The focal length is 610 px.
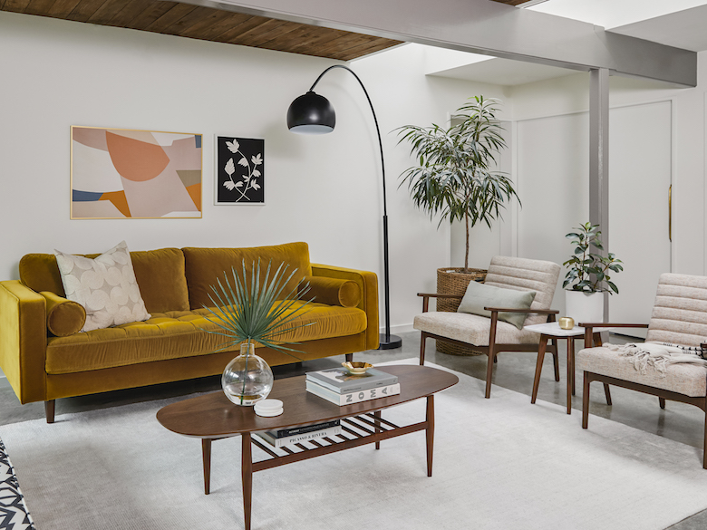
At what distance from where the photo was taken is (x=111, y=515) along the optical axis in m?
2.26

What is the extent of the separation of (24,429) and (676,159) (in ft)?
17.2

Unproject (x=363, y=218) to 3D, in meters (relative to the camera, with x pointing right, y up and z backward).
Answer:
(0.09, 0.42, -5.58)

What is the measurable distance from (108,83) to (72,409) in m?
2.25

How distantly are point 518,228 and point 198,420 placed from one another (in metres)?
5.01

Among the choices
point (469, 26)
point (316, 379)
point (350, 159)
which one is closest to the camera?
point (316, 379)

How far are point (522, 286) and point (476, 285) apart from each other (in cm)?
33

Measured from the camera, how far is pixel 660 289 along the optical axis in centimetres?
358

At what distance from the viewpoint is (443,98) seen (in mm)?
5992

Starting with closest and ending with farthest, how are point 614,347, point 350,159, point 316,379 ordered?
point 316,379, point 614,347, point 350,159

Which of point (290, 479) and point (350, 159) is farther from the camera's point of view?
point (350, 159)

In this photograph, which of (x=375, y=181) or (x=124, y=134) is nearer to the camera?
(x=124, y=134)

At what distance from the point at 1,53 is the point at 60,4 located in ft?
1.74

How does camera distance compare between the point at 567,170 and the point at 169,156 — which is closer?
the point at 169,156

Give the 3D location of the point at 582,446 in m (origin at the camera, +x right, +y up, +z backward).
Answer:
(1.12, -0.89, -3.02)

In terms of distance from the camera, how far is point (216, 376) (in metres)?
4.27

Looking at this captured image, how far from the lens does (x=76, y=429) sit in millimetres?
3178

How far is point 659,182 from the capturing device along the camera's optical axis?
5.38 m

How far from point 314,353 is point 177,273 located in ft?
3.67

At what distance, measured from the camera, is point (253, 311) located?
7.56 feet

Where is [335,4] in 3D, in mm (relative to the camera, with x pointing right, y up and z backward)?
(-99, 1439, -3358)

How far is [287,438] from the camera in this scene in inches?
89.2

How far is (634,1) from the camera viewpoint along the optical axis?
4.38 metres
